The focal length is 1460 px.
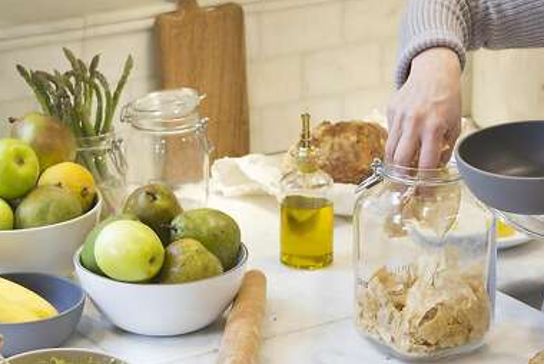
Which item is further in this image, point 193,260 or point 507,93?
point 507,93

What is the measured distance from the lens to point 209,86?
264 cm

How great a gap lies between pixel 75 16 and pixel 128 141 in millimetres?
240

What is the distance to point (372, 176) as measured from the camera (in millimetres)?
1980

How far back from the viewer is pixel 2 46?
2442 mm

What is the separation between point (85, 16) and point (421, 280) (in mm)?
898

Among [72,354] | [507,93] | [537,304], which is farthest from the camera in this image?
[507,93]

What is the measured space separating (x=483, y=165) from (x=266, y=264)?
453 millimetres

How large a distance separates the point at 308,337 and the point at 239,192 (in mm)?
575

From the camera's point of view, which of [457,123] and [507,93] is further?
[507,93]

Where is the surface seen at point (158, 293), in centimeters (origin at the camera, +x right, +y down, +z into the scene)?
(-15, 15, 191)

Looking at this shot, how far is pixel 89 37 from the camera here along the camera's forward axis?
2.52 m

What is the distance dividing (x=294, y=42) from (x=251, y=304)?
892mm

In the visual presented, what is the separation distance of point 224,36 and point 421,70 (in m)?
0.74

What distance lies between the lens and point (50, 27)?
2470 millimetres

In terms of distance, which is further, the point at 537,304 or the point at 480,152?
the point at 537,304

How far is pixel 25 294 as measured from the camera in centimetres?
188

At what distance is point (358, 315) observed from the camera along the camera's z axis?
194 cm

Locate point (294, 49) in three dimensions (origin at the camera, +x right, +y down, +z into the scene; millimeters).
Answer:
(41, -249, 2753)

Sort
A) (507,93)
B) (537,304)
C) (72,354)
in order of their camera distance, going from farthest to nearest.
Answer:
(507,93) > (537,304) > (72,354)

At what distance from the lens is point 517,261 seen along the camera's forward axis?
2.28 metres

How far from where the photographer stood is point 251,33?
2.69m

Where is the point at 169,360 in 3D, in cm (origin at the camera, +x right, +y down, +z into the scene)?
(-13, 23, 190)
